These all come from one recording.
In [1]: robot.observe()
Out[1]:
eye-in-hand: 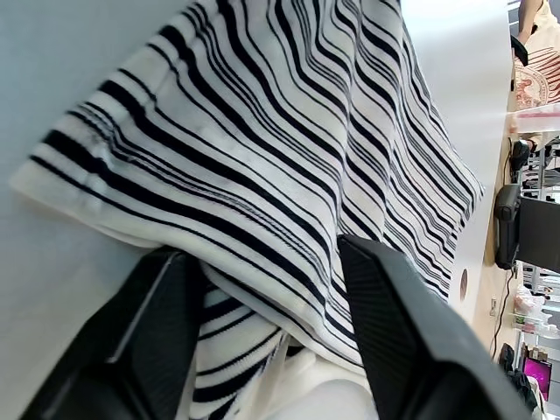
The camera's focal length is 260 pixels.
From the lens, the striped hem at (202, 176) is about 0.082 m away.
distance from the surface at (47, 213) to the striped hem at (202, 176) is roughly 0.040 m
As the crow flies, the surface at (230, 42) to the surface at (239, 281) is 0.080 m.
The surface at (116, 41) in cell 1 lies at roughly 0.072 m from the camera.
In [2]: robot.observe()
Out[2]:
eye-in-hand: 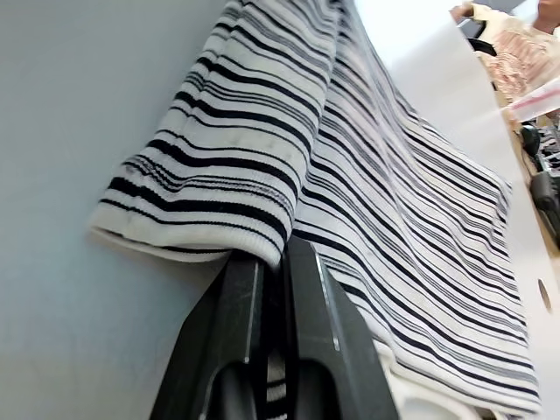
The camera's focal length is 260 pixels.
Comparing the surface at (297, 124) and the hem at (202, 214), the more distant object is the surface at (297, 124).
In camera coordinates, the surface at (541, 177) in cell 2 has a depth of 0.549 m.
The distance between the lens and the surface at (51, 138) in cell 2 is 0.082 m.
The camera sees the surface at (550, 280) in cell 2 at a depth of 0.370 m.
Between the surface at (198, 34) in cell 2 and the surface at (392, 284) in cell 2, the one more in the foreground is the surface at (198, 34) in cell 2.
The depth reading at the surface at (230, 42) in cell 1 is 0.090 m.
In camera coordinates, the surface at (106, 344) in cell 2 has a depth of 0.076 m.
